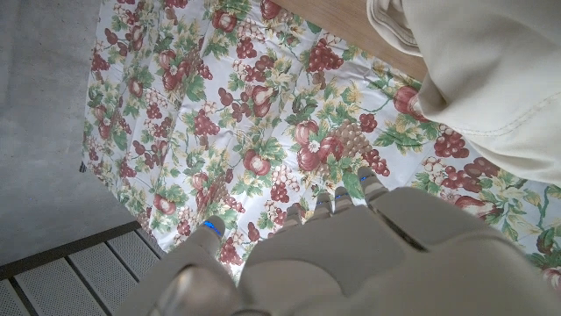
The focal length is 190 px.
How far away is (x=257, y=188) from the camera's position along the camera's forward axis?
581 mm

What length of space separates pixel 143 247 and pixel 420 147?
5.762 ft

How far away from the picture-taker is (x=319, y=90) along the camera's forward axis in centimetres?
49.1

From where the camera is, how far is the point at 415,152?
0.44 meters

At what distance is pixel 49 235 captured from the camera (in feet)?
3.67

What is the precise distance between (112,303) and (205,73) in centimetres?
124.9

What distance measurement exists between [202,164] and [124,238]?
1298mm

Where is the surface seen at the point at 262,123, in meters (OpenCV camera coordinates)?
(-0.041, -0.107, 0.567)

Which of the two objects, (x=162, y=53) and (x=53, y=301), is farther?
(x=53, y=301)

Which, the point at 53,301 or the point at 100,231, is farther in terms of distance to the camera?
the point at 100,231

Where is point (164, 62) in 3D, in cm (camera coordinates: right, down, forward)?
(-39.3, -32.4, 68.4)

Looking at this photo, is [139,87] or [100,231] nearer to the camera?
[139,87]

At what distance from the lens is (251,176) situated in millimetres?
564

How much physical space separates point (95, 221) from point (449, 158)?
189.1 centimetres

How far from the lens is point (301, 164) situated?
1.769 feet

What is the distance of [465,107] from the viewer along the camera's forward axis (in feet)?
0.49

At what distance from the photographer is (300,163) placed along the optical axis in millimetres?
540

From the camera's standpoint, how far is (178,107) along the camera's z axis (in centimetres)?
66.6

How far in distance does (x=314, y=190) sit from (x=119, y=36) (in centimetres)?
87.7

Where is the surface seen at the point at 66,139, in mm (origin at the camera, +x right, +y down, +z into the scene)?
(-971, -103, 902)

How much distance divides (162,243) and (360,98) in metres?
0.80

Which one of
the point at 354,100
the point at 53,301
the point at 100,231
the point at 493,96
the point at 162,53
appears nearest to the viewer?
the point at 493,96

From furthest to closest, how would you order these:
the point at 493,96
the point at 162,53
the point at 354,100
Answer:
the point at 162,53
the point at 354,100
the point at 493,96
